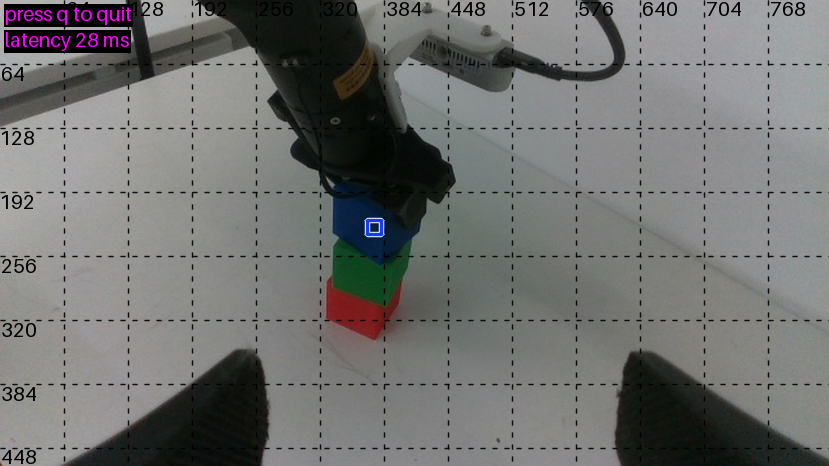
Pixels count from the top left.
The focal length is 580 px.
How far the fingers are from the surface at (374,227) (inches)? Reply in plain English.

The surface at (374,227) sits 12.1 in from the gripper's fingertips.

